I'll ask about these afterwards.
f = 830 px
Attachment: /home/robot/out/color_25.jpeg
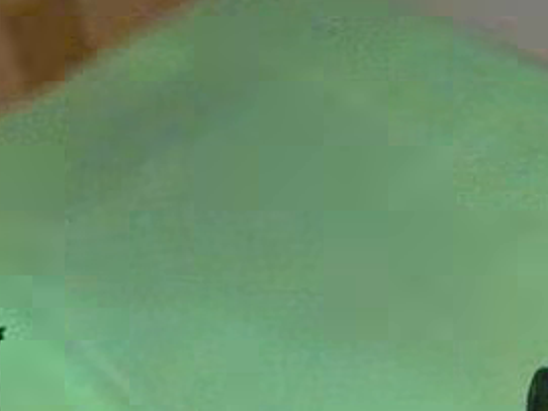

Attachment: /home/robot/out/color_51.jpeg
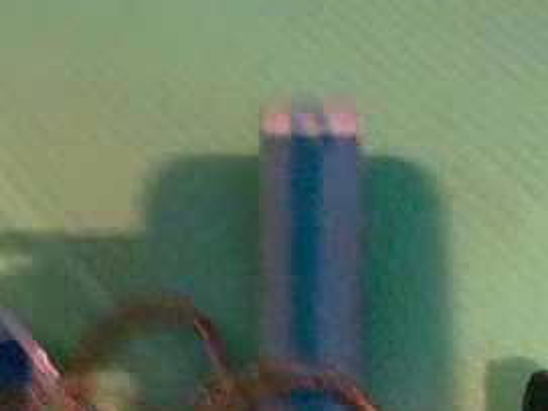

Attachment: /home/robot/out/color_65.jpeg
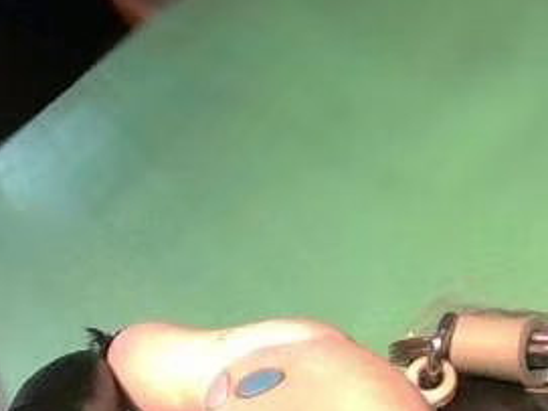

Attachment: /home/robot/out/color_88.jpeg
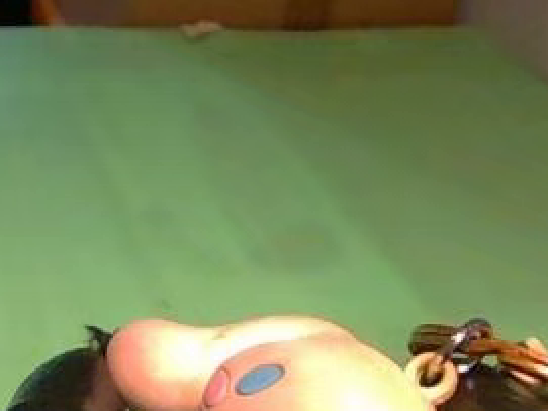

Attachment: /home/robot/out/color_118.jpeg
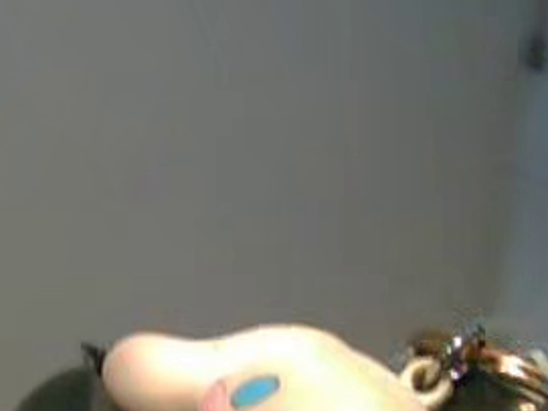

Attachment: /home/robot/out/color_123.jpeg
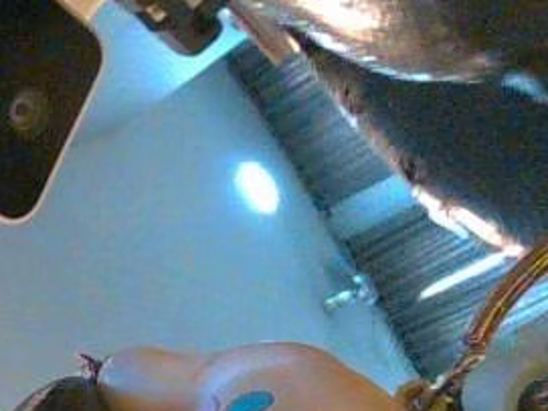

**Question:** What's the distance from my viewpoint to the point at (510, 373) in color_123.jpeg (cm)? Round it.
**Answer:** 8 cm from the camera.

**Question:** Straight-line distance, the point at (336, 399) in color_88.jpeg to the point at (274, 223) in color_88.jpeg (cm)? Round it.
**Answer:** I'd say 40 cm.

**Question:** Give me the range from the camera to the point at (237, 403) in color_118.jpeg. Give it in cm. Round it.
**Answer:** Estimated at 8 cm.

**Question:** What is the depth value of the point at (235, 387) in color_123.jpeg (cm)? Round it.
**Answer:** Maybe 8 cm.

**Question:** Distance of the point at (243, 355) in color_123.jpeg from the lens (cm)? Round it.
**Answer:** Approximately 8 cm.

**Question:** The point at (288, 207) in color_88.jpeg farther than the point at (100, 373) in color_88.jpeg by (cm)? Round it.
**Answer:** By about 41 cm.

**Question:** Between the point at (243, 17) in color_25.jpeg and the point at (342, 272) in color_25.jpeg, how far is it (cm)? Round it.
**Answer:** 19 cm or so.

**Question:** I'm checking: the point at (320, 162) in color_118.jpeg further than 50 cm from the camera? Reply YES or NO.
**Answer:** YES

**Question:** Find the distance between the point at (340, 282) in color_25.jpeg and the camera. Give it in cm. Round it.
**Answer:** 32 cm, roughly.

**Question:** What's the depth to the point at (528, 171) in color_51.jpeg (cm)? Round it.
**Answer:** About 14 cm from the camera.

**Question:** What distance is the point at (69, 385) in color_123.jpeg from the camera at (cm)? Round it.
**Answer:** Around 8 cm.

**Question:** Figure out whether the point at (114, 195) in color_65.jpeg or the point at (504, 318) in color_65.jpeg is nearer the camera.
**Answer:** Should be the point at (504, 318) in color_65.jpeg.

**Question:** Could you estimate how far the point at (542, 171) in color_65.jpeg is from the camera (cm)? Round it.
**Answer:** Depth: 38 cm.

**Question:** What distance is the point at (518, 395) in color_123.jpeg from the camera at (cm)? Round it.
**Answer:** Roughly 8 cm from the viewpoint.

